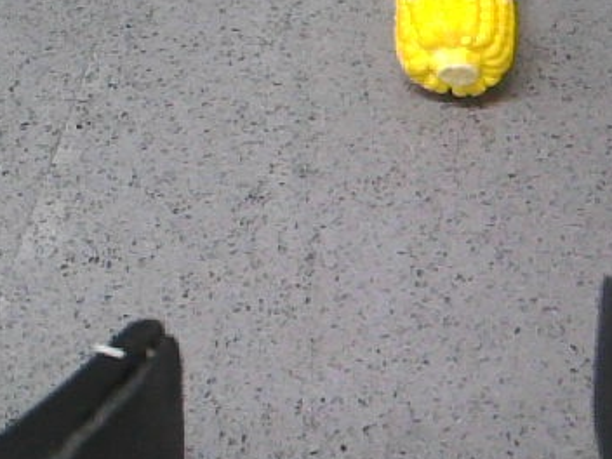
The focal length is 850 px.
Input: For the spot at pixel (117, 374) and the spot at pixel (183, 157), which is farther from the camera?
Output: the spot at pixel (183, 157)
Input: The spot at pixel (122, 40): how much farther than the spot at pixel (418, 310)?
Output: ~77 mm
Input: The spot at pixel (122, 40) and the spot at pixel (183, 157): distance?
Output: ~74 mm
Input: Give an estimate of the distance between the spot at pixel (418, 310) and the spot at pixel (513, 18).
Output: ~132 mm
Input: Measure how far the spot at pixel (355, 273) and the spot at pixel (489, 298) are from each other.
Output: ~50 mm
